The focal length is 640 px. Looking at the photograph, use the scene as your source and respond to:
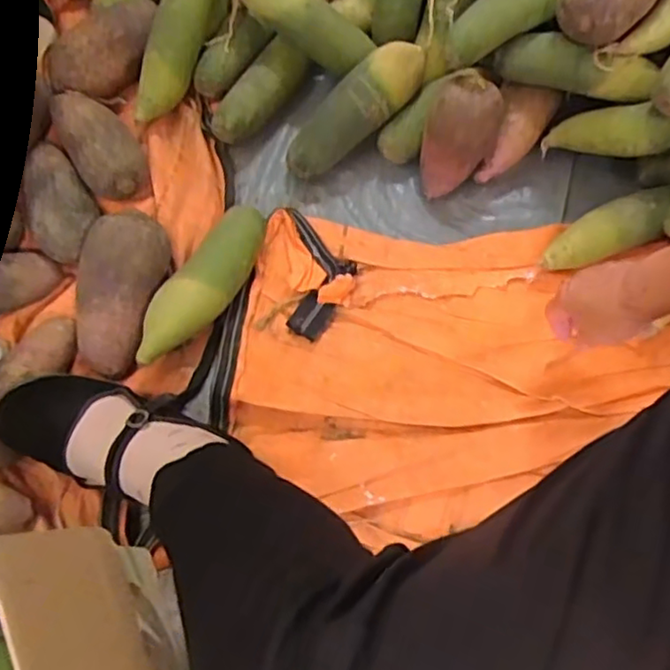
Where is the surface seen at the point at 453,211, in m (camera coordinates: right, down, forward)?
(0.135, -0.140, 0.730)

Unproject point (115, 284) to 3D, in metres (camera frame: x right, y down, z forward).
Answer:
(-0.214, -0.050, 0.625)

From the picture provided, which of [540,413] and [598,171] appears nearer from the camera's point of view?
[540,413]

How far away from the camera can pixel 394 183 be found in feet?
2.456

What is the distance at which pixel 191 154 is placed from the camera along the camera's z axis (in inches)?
29.42

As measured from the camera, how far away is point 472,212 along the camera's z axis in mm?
730

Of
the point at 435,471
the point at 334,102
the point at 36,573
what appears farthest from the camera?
the point at 334,102

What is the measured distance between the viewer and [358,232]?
72.3 centimetres

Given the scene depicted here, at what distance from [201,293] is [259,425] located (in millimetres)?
145

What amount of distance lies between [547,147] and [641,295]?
1.033 ft

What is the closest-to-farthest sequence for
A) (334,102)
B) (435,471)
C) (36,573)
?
(36,573) < (435,471) < (334,102)

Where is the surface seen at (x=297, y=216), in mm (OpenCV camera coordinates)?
(-43, -135, 729)

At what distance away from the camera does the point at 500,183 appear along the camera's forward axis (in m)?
0.744

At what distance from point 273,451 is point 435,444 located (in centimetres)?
16.1

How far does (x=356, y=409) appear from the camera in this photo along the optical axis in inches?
25.49

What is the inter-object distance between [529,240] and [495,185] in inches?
3.25

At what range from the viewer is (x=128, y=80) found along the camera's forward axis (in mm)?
763

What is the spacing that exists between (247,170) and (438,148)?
0.228 meters

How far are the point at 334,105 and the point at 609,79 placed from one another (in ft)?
0.920

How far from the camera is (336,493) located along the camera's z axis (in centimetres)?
62.0

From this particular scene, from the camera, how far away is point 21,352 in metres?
0.616

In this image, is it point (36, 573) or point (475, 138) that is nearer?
point (36, 573)
